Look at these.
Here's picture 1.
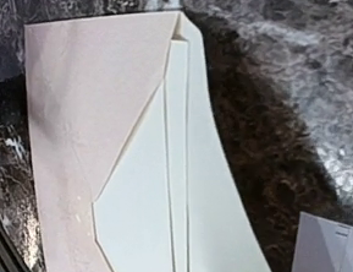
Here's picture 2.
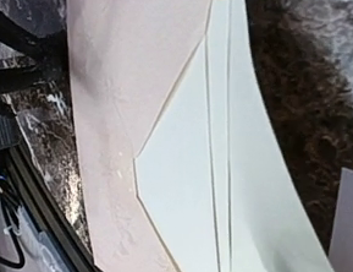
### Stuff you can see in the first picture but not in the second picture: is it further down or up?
Up

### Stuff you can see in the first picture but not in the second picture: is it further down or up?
Up

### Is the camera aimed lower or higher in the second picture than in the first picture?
Lower

